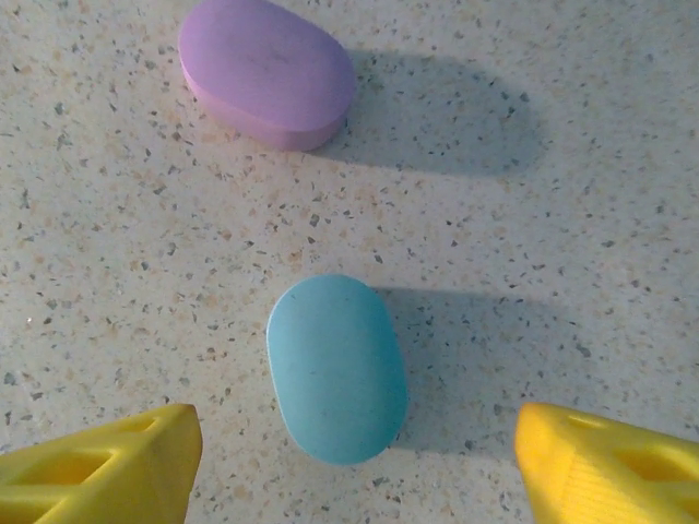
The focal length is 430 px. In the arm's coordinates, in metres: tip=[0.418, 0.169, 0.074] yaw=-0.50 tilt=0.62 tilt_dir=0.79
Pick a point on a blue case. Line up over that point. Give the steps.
Blue case: at (336, 366)
Where the gripper would land: (333, 398)
Offset right in the image: about 0.001 m
Offset up in the image: about 0.009 m
Image right, in the arm's axes = (cos(yaw), sin(yaw)) = (cos(-0.50), sin(-0.50)) = (0.878, -0.479)
Image up, in the arm's axes = (-sin(yaw), cos(yaw)) = (0.479, 0.878)
Move = offset right * image right + offset up * image up = 0.001 * (0.878, -0.479) + 0.009 * (0.479, 0.878) = (0.005, 0.007) m
Goal = tip + move = (0.418, 0.169) + (0.005, 0.007) = (0.423, 0.176) m
Length of the move = sqrt(0.005^2 + 0.007^2) = 0.009 m
Lined up before moving (within 0.02 m)? 0.009 < 0.02, so yes
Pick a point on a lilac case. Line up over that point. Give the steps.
Lilac case: at (268, 71)
Where the gripper would land: (333, 398)
Offset right in the image: about -0.022 m
Offset up in the image: about 0.103 m
Image right, in the arm's axes = (cos(yaw), sin(yaw)) = (cos(-0.50), sin(-0.50)) = (0.878, -0.479)
Image up, in the arm's axes = (-sin(yaw), cos(yaw)) = (0.479, 0.878)
Move = offset right * image right + offset up * image up = -0.022 * (0.878, -0.479) + 0.103 * (0.479, 0.878) = (0.030, 0.101) m
Goal = tip + move = (0.418, 0.169) + (0.030, 0.101) = (0.448, 0.270) m
Length of the move = sqrt(0.030^2 + 0.101^2) = 0.105 m
Lined up before moving (within 0.02 m)? 0.105 >= 0.02, so no
